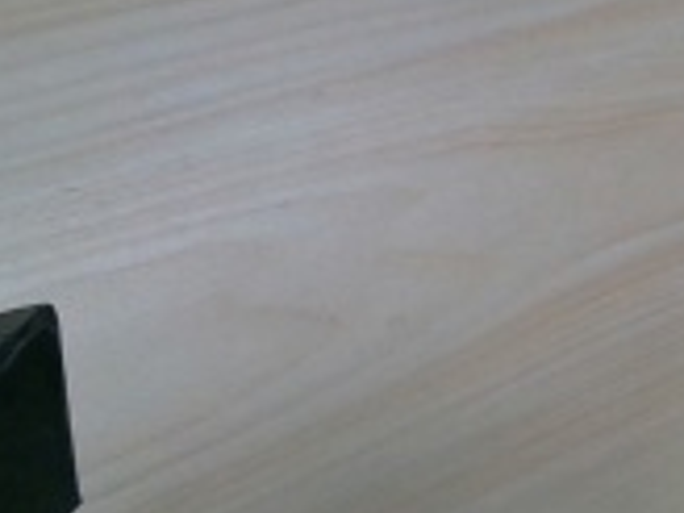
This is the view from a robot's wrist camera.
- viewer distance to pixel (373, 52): 8.5in
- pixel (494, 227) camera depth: 8.5in
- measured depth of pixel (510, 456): 8.1in
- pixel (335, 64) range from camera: 8.4in
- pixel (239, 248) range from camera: 7.8in
